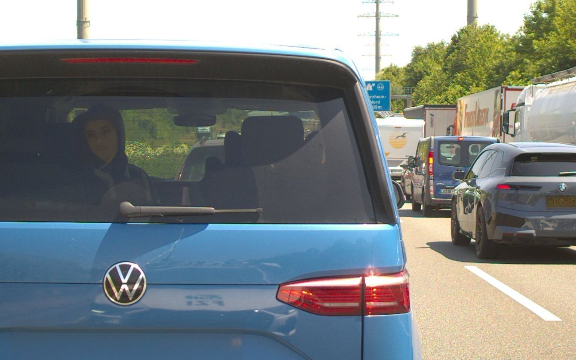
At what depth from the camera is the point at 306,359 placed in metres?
4.12

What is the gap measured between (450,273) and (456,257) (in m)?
2.78

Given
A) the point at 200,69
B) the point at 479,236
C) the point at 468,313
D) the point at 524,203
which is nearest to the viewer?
the point at 200,69

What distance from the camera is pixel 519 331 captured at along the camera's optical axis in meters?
11.7

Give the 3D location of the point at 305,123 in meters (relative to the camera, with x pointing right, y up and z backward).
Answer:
(0.05, 0.17, -4.15)

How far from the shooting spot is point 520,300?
1403cm

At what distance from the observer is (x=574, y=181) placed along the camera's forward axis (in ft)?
60.6

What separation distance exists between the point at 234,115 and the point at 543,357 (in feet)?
22.0

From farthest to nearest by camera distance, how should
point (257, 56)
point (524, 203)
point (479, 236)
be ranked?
1. point (479, 236)
2. point (524, 203)
3. point (257, 56)

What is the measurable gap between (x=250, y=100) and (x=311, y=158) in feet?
0.86

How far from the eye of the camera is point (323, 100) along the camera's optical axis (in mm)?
4176

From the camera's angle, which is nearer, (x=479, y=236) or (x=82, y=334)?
(x=82, y=334)

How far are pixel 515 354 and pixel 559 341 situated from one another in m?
0.87

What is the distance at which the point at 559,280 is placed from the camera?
16.5 metres

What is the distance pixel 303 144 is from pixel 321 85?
0.20 m

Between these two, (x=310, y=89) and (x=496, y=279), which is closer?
(x=310, y=89)

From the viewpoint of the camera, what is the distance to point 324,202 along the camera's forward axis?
13.9ft

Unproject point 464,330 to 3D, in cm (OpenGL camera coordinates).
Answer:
(151, -128, -1166)

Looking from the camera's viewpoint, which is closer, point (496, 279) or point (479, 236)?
point (496, 279)

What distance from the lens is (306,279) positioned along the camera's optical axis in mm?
4091

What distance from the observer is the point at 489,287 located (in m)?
15.5

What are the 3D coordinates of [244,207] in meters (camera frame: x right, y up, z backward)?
(-0.14, -0.09, -4.39)

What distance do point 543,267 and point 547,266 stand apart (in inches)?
8.3
